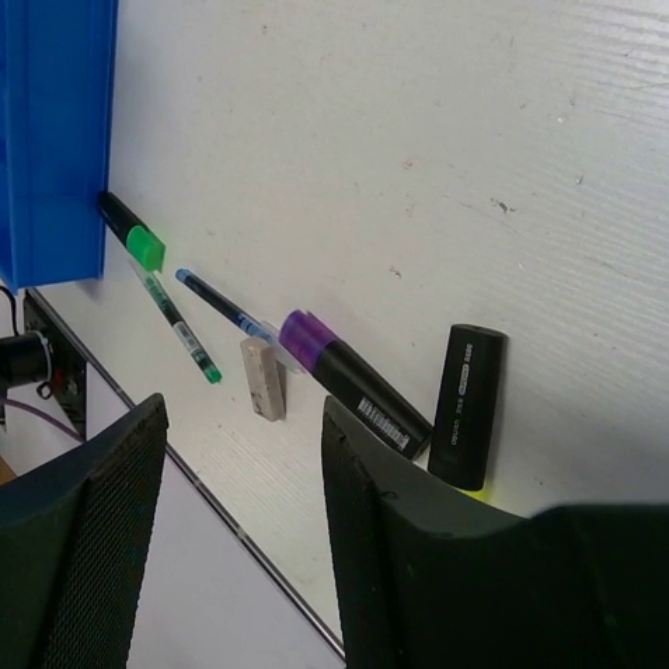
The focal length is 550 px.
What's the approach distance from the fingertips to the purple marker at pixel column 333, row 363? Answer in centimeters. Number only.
10.0
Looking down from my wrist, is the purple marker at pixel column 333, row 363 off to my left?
No
